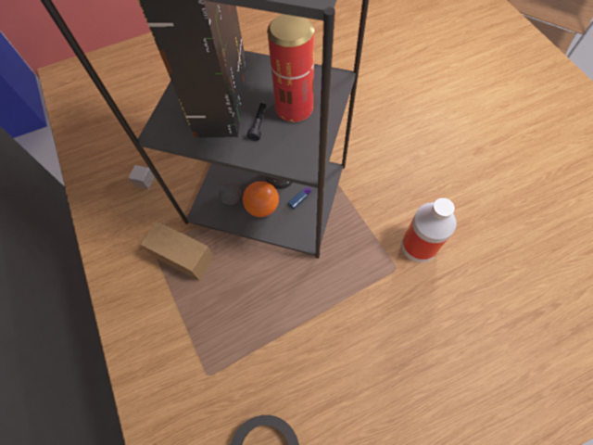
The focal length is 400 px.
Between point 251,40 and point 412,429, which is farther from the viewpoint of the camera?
point 251,40

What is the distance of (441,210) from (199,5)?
42.8 cm

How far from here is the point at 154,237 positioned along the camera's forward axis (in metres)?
0.706

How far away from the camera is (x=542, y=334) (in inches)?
26.45

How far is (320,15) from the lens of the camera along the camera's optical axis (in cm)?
29.7

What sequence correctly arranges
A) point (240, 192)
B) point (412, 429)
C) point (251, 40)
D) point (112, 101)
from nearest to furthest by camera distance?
point (112, 101), point (412, 429), point (240, 192), point (251, 40)

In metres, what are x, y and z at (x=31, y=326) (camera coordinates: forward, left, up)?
(0.838, 0.553, -0.218)

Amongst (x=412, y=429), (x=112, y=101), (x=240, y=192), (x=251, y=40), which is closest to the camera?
(x=112, y=101)

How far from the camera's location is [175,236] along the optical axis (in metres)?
0.706

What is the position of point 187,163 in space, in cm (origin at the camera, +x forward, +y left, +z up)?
(84.3, 22.9, 12.4)

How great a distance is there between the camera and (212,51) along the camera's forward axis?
0.420 metres

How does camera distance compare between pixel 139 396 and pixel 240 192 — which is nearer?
pixel 139 396

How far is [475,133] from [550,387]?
50.2 cm

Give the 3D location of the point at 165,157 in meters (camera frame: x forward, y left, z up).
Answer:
(0.852, 0.278, 0.139)

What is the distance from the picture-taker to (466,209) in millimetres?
777

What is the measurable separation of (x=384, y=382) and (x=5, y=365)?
2.163 feet

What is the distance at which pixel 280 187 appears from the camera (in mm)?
791

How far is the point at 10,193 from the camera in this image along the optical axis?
0.984 metres

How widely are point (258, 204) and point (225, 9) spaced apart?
33.5 centimetres

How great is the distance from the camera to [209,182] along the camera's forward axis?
2.653 ft

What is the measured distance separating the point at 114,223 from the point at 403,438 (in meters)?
0.638

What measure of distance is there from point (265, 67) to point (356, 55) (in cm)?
13.7
